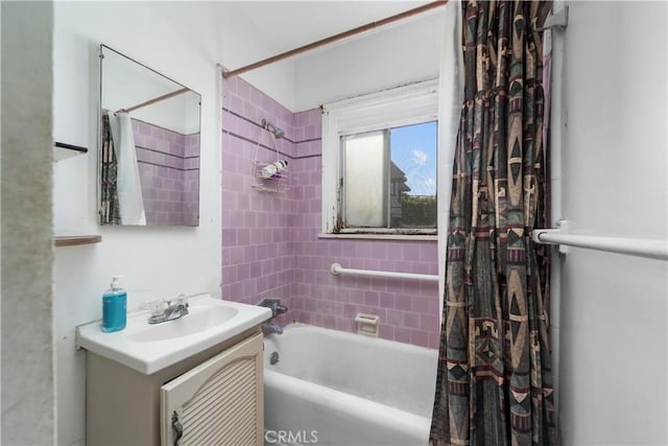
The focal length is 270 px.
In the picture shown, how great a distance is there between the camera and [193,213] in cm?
143

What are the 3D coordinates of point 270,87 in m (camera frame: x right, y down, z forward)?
(-0.45, -0.98, 1.97)

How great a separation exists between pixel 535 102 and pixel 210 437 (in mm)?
1590

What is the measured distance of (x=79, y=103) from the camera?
102 cm

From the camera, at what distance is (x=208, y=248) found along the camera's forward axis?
1527 millimetres

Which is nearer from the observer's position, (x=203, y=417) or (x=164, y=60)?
(x=203, y=417)

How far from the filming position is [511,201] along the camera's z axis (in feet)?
2.90

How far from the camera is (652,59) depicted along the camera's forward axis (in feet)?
1.61

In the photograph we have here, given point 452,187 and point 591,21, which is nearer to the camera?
point 591,21

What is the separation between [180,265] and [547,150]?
1615 mm

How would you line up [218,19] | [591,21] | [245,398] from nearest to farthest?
[591,21]
[245,398]
[218,19]

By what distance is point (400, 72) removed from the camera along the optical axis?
1.84 meters

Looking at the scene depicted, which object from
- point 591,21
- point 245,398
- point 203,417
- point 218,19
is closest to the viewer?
point 591,21

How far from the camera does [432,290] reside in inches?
69.6

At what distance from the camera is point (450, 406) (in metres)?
0.97

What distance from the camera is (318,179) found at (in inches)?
82.7

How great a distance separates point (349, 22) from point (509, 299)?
1848mm

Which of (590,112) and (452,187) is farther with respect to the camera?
(452,187)

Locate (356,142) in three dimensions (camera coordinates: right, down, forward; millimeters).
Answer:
(171, -613, 2086)

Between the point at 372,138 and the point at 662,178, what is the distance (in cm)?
169

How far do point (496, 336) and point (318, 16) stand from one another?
1963 millimetres

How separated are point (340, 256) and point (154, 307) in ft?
3.90

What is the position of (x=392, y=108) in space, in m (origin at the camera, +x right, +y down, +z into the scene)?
(0.41, -0.80, 1.91)
